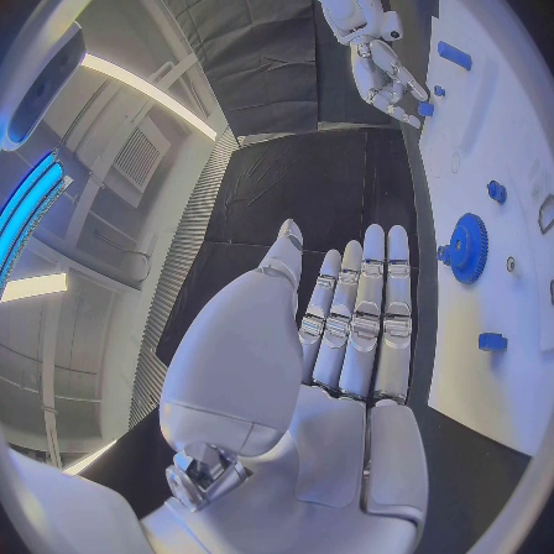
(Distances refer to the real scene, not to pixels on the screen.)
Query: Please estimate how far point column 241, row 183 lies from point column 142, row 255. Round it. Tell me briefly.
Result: Roughly 1.27 meters in a straight line.
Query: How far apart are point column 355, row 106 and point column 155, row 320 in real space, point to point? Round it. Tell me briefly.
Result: About 2.13 meters apart.
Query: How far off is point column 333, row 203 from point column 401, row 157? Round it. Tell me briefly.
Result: Around 0.51 meters.
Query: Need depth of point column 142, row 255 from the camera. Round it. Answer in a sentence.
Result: It's about 1.48 meters away.
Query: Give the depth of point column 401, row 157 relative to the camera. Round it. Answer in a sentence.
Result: I'd estimate 0.74 meters.
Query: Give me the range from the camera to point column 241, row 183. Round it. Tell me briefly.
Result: Roughly 1.19 meters from the viewpoint.
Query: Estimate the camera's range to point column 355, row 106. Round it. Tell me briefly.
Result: 0.95 meters, roughly.
